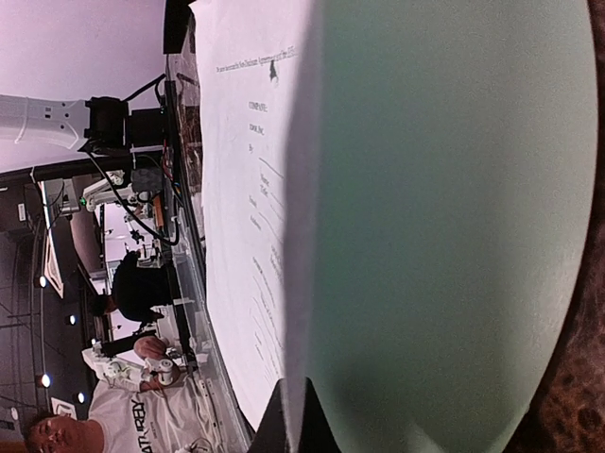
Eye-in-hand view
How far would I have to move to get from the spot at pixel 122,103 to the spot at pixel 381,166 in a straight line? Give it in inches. 19.8 in
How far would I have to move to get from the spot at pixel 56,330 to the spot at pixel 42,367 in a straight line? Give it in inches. 23.1 in
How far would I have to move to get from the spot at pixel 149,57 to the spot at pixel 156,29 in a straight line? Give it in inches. 2.5 in
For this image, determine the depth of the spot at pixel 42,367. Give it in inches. Somewhere near 115.4 in.
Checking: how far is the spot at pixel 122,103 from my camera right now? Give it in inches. I'd say 17.0 in.
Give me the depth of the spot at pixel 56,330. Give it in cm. I'd say 338.7 cm.
